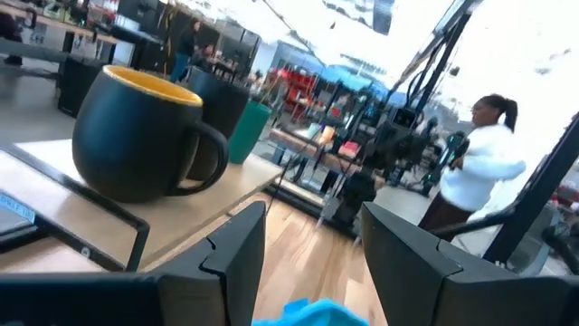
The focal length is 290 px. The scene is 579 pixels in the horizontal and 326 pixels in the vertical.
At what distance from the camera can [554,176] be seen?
2.194 ft

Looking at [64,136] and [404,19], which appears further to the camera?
[404,19]

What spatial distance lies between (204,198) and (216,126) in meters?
0.089

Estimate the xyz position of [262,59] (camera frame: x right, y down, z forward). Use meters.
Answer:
(-0.512, -1.902, 5.243)

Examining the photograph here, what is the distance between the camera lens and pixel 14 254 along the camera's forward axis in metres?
0.349

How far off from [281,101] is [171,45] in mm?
1963

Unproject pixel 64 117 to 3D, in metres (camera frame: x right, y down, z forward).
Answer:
(-2.270, -0.483, 2.903)

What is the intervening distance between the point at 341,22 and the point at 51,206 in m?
5.333

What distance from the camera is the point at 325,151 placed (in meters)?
1.972

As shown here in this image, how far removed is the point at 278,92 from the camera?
16.982ft

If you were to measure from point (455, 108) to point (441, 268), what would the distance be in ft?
15.897

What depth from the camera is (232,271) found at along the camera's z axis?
0.221 ft

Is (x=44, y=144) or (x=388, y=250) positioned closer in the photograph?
(x=388, y=250)

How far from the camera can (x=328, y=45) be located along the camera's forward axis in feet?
16.376

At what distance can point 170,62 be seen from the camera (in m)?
4.619

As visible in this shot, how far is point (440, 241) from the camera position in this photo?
0.074 meters

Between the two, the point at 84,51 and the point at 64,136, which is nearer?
the point at 64,136
